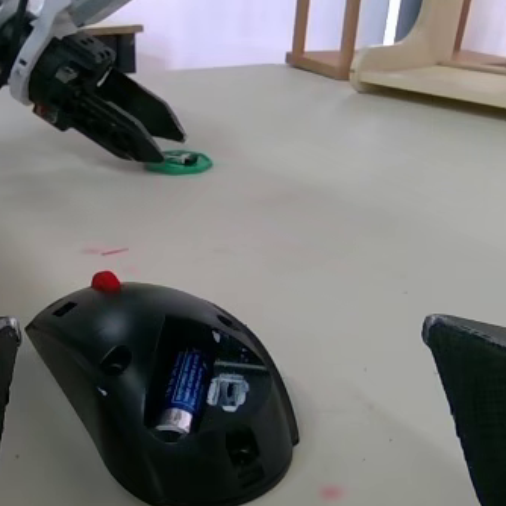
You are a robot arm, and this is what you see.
[INFO] the battery - width: 0.01 m.
[INFO] the battery depth from viewpoint: 0.18 m.
